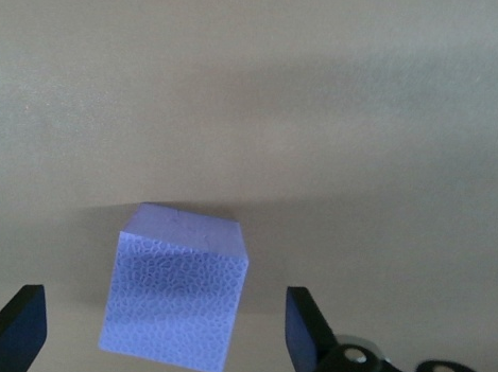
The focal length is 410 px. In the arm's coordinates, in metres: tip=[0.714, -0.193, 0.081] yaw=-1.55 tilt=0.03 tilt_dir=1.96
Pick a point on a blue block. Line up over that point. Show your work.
Blue block: at (182, 262)
Where the gripper would land: (170, 283)
Offset right in the picture ≈ 0.005 m
Offset up in the picture ≈ 0.010 m
Picture right, in the arm's axes = (cos(yaw), sin(yaw)) = (cos(-1.55), sin(-1.55)) = (0.021, -1.000)
Picture up, in the arm's axes = (-sin(yaw), cos(yaw)) = (1.000, 0.021)
Move = offset right × picture right + offset up × picture up = 0.005 × (0.021, -1.000) + 0.010 × (1.000, 0.021) = (0.010, -0.005) m
New position = tip + move = (0.714, -0.193) + (0.010, -0.005) = (0.724, -0.198) m
Distance to move = √(0.010² + (-0.005)²) = 0.011 m
Lined up before the move (within 0.02 m)? 0.011 < 0.02, so yes
